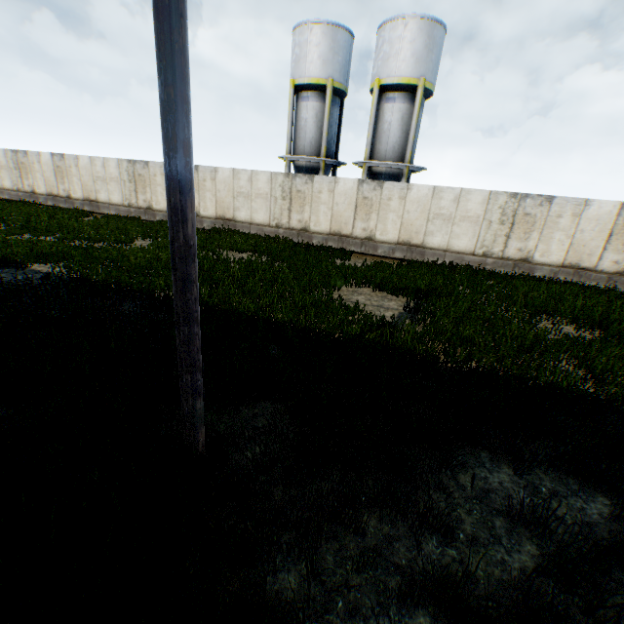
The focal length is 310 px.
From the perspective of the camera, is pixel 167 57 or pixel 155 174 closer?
pixel 167 57

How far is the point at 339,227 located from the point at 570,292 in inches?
412

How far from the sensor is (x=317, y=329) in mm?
7059

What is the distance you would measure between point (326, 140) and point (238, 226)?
29.1 ft

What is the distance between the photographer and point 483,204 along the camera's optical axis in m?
14.4

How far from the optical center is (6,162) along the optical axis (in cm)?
2369

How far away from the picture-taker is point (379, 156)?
2080 centimetres

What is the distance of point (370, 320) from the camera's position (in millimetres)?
7641

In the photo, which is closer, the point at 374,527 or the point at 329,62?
the point at 374,527

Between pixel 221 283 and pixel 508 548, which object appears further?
pixel 221 283

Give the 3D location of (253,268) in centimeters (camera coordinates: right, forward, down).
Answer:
(-207, 1112, -155)

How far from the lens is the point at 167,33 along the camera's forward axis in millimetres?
2045

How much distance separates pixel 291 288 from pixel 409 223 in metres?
8.71

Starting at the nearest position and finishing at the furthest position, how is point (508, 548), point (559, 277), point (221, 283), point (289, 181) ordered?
point (508, 548), point (221, 283), point (559, 277), point (289, 181)

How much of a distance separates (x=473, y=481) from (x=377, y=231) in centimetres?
1430

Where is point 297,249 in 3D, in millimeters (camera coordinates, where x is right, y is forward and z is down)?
(-688, 15188, -3061)

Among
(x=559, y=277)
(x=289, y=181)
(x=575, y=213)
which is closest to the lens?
(x=575, y=213)

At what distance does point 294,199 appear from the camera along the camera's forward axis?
56.6 ft

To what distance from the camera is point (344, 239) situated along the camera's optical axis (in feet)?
55.8

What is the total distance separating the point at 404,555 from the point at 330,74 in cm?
2463

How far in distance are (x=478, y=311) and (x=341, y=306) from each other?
12.1 feet

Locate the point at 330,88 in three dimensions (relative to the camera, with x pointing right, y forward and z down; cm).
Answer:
(117, 2027, -1453)

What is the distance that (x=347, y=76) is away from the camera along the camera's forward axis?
69.1 feet
